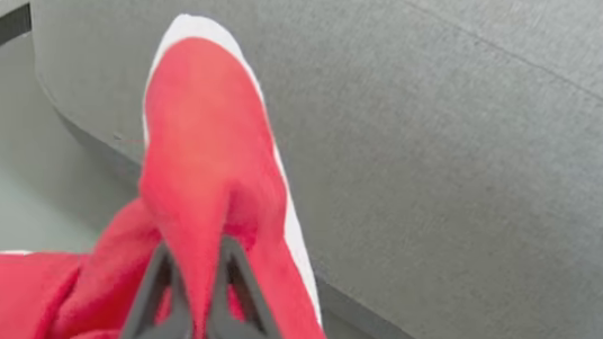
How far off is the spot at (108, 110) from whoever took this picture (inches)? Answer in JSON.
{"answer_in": 17}

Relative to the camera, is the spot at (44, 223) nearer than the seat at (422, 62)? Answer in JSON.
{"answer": false}

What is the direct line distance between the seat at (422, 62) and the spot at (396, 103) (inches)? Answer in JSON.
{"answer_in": 1}

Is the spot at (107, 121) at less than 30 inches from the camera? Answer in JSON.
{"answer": true}

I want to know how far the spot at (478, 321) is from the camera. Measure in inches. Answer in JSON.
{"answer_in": 16}

